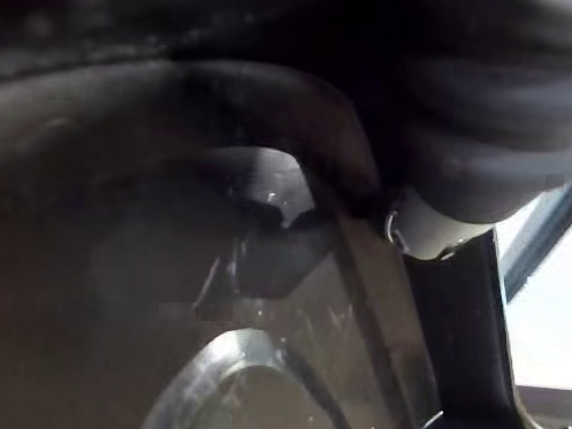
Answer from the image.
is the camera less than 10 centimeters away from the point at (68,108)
Yes.

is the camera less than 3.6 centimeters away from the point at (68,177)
No.

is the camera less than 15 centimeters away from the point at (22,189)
Yes.

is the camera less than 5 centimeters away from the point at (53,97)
No.

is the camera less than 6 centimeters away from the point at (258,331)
No.

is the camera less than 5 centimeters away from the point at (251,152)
No.

